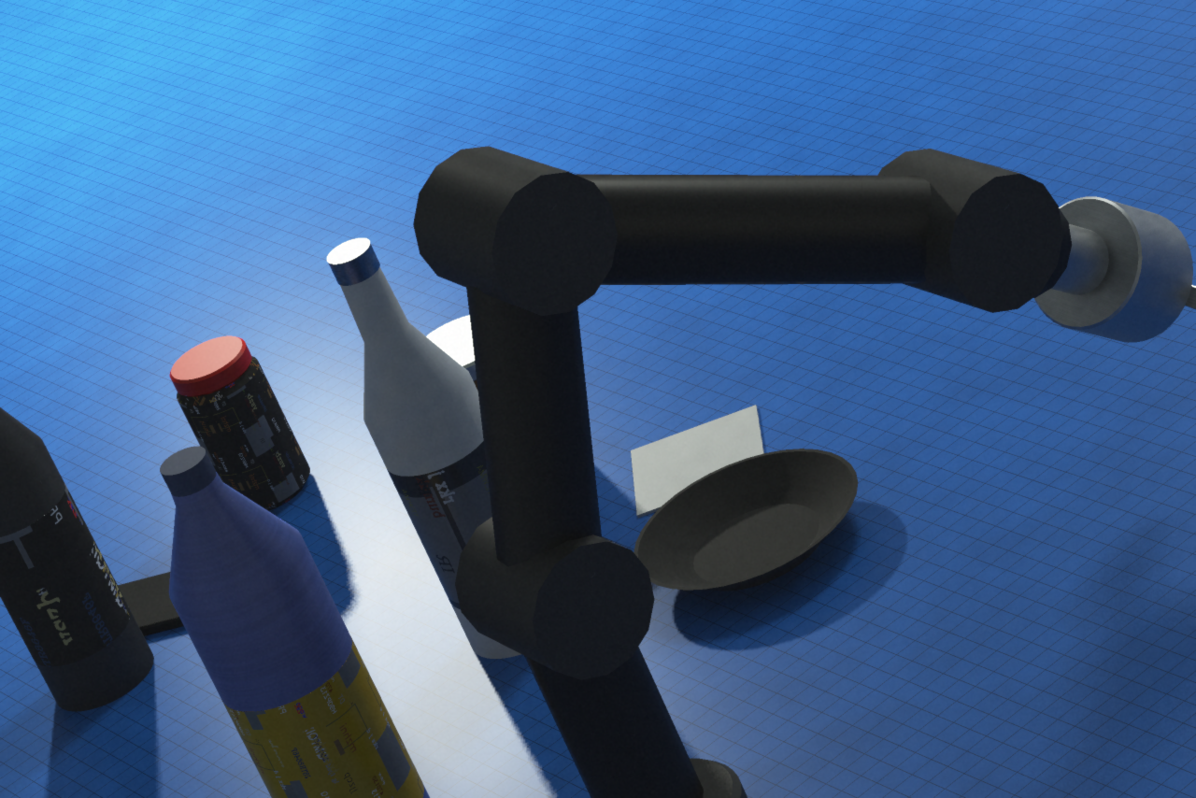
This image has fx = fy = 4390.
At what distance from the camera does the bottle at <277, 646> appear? The bottle at <277, 646> sits about 2.64 meters away.
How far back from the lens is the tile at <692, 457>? Somewhere near 3.06 meters.
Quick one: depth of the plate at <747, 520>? Maybe 2.95 meters.
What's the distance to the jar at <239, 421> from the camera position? The depth is 3.20 meters.
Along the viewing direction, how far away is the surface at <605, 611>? It's 2.52 meters away.
